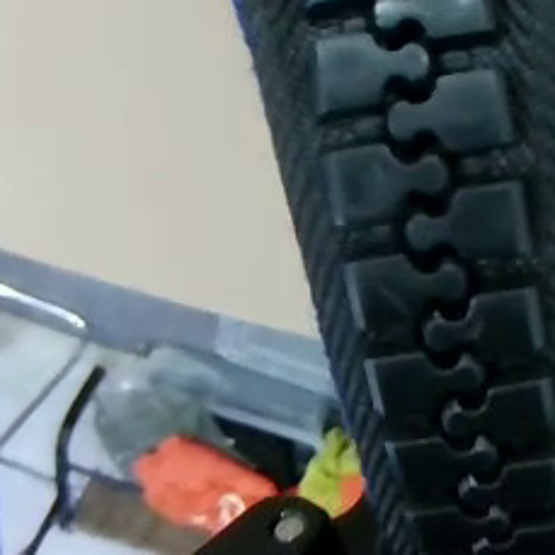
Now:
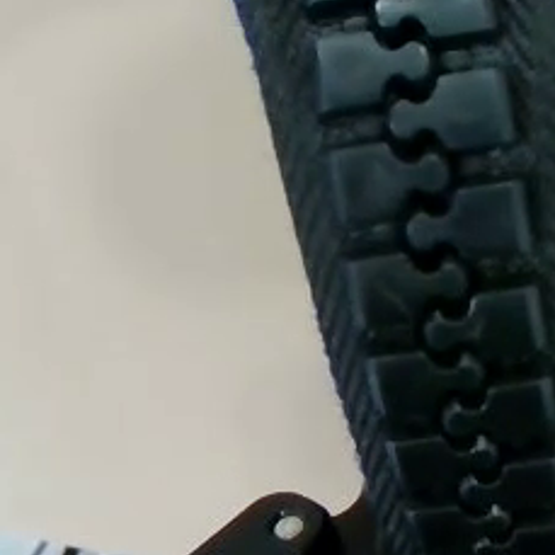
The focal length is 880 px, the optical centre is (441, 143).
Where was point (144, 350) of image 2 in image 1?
[241, 88]
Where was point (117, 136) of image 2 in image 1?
out of view
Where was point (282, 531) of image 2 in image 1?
on the gripper
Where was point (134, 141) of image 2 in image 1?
out of view
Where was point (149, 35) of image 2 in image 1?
out of view
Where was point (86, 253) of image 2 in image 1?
out of view
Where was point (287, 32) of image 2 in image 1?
on the gripper
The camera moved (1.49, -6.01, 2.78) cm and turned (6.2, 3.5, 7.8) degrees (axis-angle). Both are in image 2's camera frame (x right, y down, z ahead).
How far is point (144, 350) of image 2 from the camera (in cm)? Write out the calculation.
Match in image 1: (241, 88)
Lens distortion: too large to triangulate
Depth by eye ≈ 37.1 cm
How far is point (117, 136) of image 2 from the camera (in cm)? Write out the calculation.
Match in image 1: out of view, so can't triangulate
Depth by eye ≈ 33.9 cm
